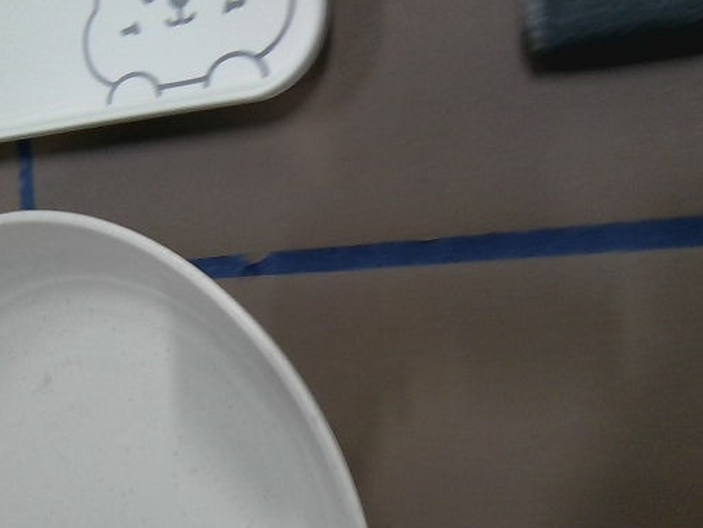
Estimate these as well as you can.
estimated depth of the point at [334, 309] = 25 centimeters
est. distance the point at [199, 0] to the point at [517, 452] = 22 centimeters
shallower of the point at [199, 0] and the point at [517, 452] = the point at [517, 452]
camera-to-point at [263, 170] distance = 26 centimeters
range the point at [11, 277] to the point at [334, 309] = 11 centimeters
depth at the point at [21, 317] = 19 centimeters
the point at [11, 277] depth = 18 centimeters
